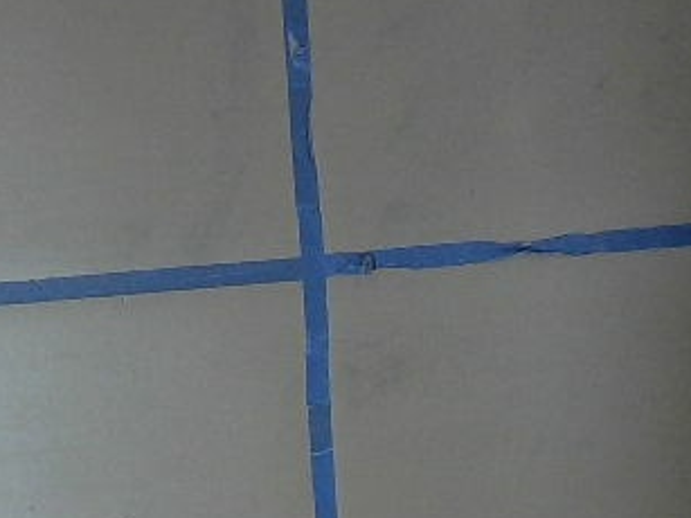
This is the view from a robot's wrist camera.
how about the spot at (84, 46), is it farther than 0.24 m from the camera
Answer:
Yes.
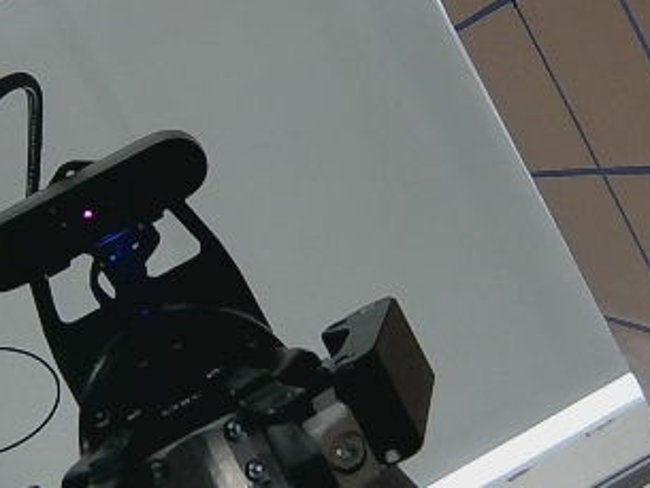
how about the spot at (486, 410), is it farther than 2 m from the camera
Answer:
Yes.
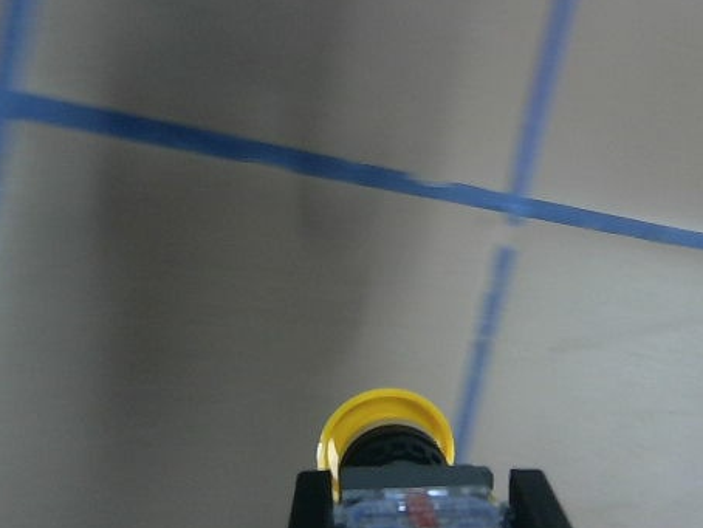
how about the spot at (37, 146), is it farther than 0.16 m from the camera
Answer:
Yes.
